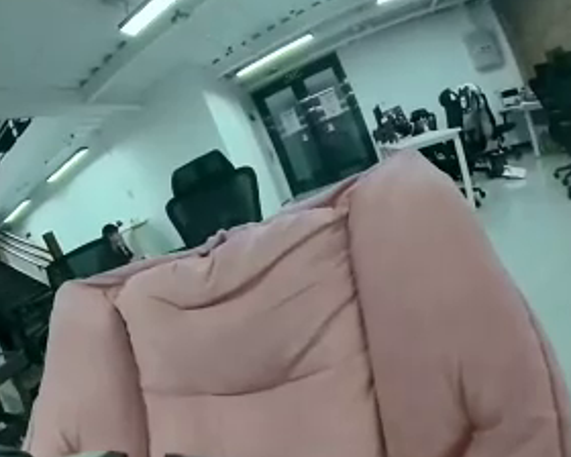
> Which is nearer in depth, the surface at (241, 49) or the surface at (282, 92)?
surface at (241, 49)
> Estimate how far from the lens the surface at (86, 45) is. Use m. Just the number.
2.73
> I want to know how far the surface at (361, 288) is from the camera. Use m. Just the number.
0.41
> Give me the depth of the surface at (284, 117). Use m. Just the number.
6.69
